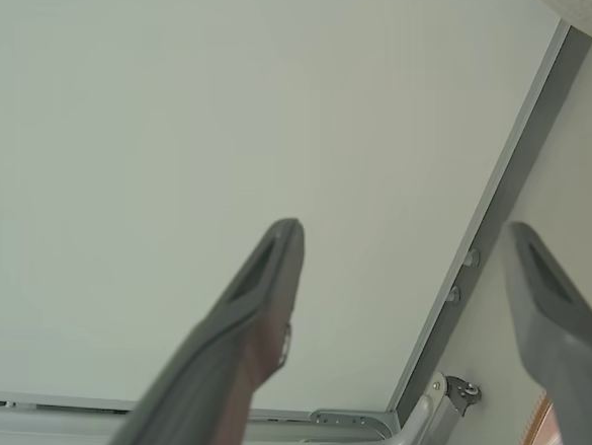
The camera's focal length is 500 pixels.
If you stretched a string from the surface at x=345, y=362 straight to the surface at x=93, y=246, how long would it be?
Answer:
approx 0.512 metres
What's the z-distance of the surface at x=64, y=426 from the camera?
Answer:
Depth: 0.924 metres.
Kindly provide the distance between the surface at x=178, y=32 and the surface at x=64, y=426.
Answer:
They're about 0.696 metres apart.
